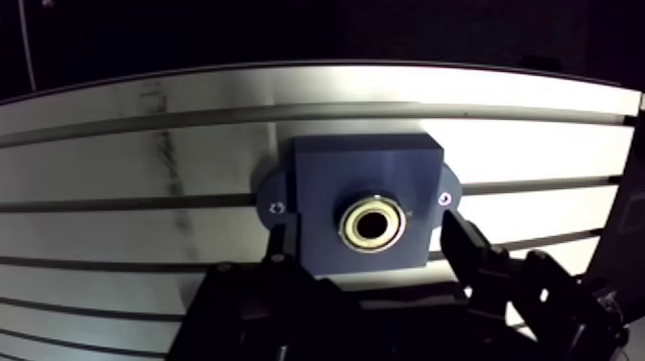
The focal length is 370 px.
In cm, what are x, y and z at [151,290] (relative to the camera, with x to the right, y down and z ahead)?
(-11.2, 7.6, 23.9)

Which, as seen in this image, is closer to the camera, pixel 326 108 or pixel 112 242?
pixel 326 108

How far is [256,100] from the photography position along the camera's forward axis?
0.602ft

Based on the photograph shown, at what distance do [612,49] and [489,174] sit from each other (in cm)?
13.4

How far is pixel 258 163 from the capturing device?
0.20m

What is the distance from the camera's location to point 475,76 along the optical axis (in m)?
0.18

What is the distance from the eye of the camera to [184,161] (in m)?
0.20

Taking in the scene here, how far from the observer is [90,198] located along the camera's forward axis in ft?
0.67

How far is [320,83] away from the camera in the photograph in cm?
18.1

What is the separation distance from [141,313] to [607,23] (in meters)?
0.40

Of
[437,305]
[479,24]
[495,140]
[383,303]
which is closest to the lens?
[437,305]

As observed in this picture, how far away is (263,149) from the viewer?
196 millimetres

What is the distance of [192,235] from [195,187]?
0.112 ft

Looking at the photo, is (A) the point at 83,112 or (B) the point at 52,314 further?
(B) the point at 52,314

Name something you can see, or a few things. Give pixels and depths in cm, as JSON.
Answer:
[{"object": "bearing", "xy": [373, 223], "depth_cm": 18.6}]

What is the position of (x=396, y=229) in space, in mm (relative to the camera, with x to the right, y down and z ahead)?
(45, 24, 186)

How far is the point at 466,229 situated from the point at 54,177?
0.774 feet

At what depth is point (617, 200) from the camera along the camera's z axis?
234 mm
